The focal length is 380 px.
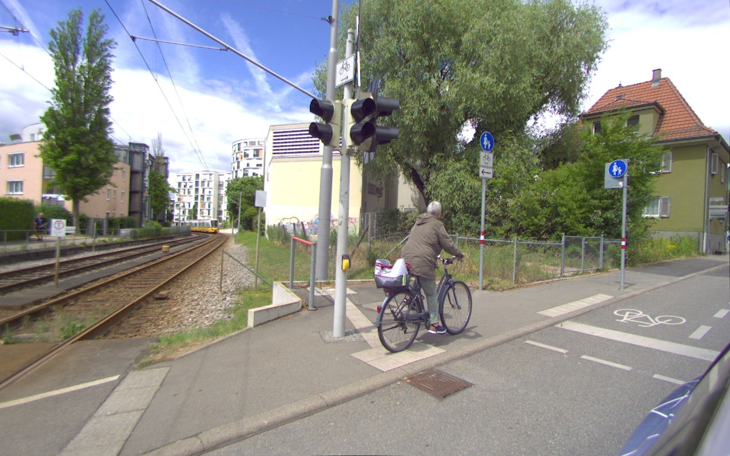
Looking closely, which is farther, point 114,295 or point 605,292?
point 114,295

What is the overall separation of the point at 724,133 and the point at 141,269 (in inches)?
1225

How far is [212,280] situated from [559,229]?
1352 centimetres

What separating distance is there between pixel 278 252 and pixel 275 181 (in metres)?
14.1

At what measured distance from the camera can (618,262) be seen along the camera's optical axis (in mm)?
13328

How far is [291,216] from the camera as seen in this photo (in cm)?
3237

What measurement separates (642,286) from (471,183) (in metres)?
10.6

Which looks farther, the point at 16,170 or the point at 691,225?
the point at 16,170

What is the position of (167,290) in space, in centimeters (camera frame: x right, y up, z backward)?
(-494, -165, -967)

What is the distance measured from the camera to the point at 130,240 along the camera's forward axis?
1166 inches

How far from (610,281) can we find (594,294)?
261 centimetres

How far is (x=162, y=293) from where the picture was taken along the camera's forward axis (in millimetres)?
8695

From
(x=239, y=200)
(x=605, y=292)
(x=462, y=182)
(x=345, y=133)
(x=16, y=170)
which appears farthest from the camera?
(x=239, y=200)

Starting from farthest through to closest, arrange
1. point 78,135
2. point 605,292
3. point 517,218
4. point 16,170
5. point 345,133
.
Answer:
point 16,170, point 78,135, point 517,218, point 605,292, point 345,133

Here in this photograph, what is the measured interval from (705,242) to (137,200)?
60.7 meters

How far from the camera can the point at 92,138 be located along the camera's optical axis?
1277 inches

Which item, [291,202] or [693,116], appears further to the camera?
[291,202]

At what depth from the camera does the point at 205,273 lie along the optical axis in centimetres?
1300

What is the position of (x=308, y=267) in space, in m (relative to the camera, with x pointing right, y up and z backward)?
(-1.77, -1.43, -12.86)

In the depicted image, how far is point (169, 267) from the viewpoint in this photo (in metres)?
15.4

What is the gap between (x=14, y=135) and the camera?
44.1 m

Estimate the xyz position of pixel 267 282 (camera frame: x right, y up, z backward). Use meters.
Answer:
(-2.70, -1.65, -11.00)

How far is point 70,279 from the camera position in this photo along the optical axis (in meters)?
10.6
